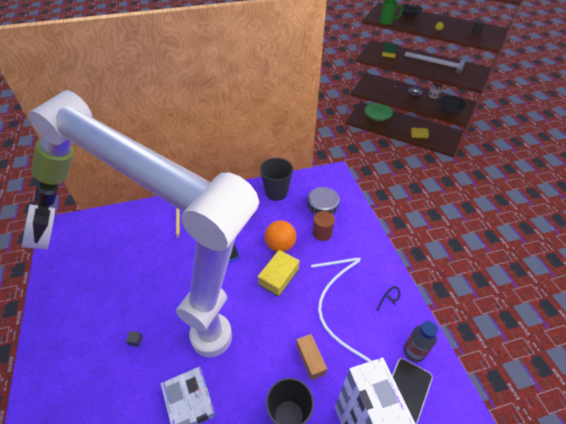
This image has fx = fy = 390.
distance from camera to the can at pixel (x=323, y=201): 41.0 inches
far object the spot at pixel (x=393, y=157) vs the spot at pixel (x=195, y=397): the spot at pixel (x=393, y=157)
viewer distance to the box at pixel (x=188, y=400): 28.2 inches
